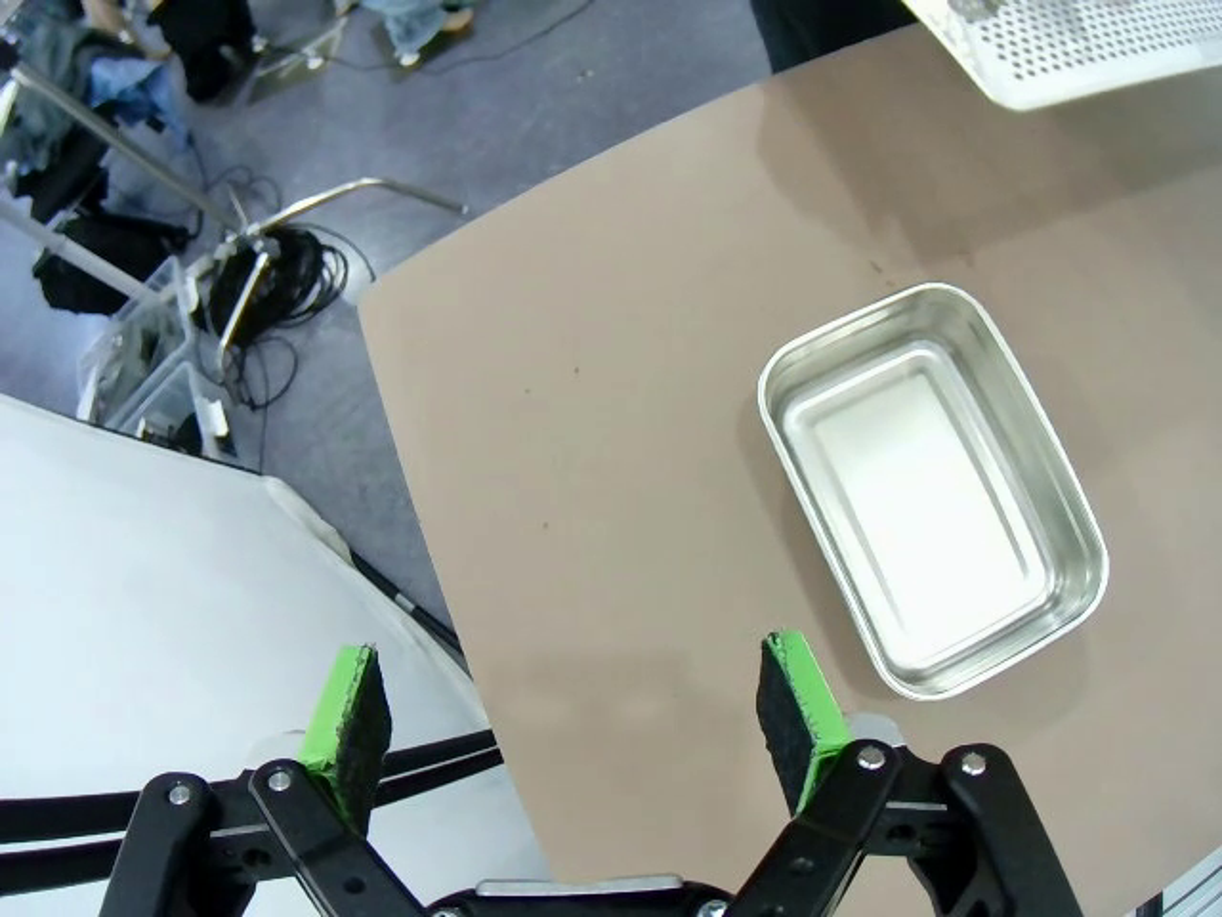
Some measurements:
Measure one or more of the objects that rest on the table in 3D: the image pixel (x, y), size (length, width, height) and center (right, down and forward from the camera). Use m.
1. silver metal tray: [957, 532], [0.197, 0.131, 0.042], [0.166, 0.013, 0.325] m

